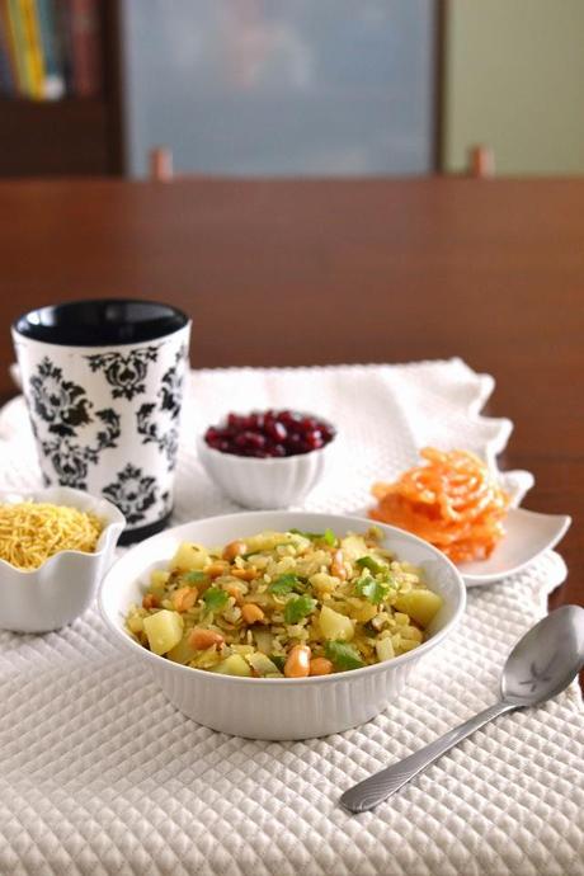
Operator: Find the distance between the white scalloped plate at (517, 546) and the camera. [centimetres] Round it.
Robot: 95 cm
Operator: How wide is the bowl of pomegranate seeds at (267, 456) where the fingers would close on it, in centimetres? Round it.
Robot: 7 cm
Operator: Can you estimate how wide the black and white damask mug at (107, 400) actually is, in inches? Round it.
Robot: 3 in
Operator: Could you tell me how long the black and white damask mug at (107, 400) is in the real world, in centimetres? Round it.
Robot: 13 cm
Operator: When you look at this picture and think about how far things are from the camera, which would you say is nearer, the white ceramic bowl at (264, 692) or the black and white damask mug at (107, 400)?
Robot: the white ceramic bowl
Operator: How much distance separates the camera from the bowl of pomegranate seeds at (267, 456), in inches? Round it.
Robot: 40 in
